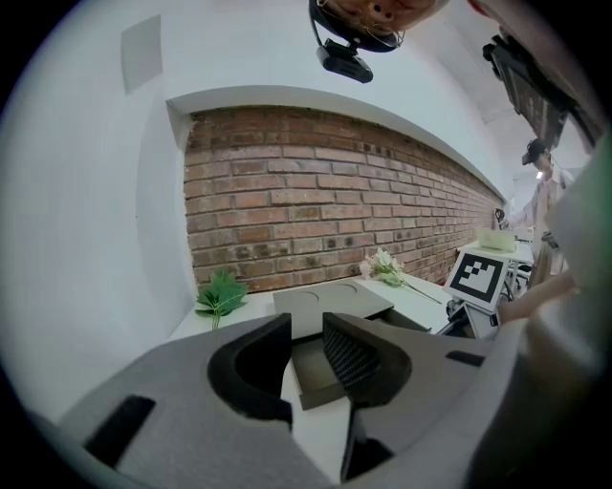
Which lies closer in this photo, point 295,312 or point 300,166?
point 295,312

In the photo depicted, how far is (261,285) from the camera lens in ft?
1.61

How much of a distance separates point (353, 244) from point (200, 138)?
71.9 centimetres

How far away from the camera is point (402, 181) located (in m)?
0.62

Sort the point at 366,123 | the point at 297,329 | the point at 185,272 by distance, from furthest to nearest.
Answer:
the point at 366,123 → the point at 185,272 → the point at 297,329

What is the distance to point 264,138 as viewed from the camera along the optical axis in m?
0.45

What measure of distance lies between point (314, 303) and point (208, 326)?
0.27 meters

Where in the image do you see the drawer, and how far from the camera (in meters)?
(313, 372), 0.186 meters

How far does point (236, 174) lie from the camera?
437 millimetres

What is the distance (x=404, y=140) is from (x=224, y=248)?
1033 millimetres

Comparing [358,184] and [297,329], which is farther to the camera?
[358,184]

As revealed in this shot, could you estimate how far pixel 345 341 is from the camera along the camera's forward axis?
7.3 cm

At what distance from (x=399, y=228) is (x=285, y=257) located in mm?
562

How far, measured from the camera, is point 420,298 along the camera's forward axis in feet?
1.13

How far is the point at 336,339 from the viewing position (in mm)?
82

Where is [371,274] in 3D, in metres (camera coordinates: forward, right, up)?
(0.515, 0.249, -0.117)

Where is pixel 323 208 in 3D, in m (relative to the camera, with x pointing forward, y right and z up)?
(0.528, 0.066, 0.132)

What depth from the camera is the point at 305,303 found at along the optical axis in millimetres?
320
